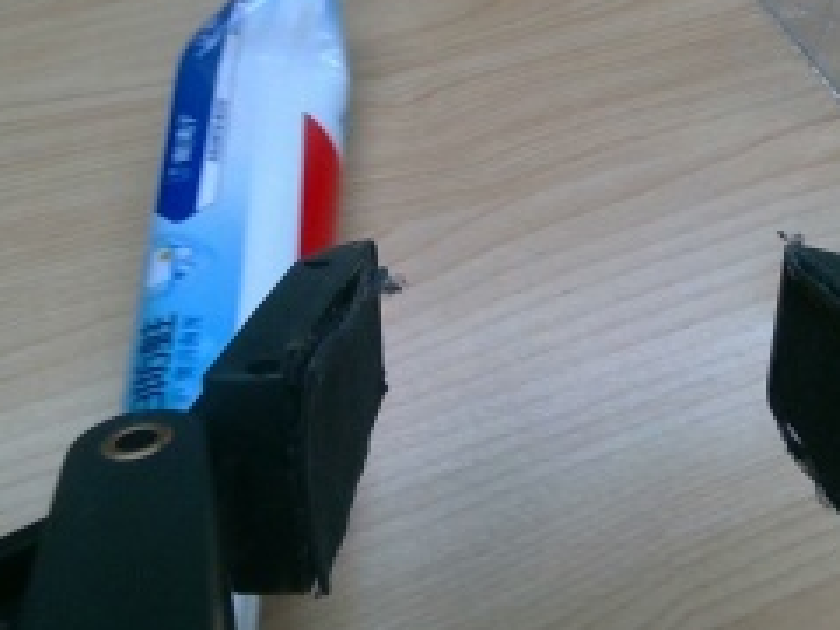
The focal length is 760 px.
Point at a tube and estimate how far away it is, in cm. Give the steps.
Location: (239, 204)
Edges: (166, 159), (336, 183)
Size in the image = sqrt((336 - 166)^2 + (183 - 159)^2) = 172 px
True size: about 4.0 cm
Distance = focal length * true size / size in the image = 760 * 4.0 / 172 = 17.7 cm
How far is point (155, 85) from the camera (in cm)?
24.3
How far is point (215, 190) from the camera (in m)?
0.170
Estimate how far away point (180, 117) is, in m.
0.182
